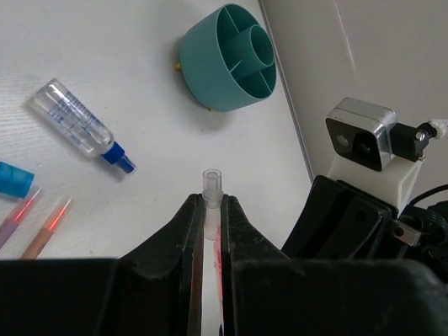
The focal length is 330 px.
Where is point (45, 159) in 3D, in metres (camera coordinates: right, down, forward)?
(-0.183, -0.009, 0.338)

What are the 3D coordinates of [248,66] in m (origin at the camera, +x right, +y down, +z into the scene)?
(0.035, -0.148, 0.479)

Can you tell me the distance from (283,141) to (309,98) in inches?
6.25

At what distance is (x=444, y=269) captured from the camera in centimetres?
24.8

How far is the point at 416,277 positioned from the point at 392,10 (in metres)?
0.758

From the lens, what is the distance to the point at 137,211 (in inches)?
16.11

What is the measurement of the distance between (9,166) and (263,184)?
0.425 meters

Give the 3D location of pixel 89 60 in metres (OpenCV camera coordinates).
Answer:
(-0.163, -0.130, 0.396)

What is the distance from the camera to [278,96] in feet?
2.412

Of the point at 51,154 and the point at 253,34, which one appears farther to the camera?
the point at 253,34

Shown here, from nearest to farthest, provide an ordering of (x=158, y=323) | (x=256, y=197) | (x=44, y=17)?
1. (x=158, y=323)
2. (x=44, y=17)
3. (x=256, y=197)

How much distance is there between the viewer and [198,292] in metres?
0.095

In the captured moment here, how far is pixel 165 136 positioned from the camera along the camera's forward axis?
46.5cm

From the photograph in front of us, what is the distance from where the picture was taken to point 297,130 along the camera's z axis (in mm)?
776

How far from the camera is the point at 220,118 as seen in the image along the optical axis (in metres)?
0.564

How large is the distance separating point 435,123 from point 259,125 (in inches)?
18.06

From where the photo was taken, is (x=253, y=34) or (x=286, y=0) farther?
(x=286, y=0)

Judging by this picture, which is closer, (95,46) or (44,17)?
(44,17)

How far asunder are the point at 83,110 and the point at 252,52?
23.9cm

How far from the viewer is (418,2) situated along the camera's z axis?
61.1 cm

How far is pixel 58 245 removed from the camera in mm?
333

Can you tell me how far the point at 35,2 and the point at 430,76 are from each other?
0.670 meters

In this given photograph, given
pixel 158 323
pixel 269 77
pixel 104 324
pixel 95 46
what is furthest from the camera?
pixel 269 77
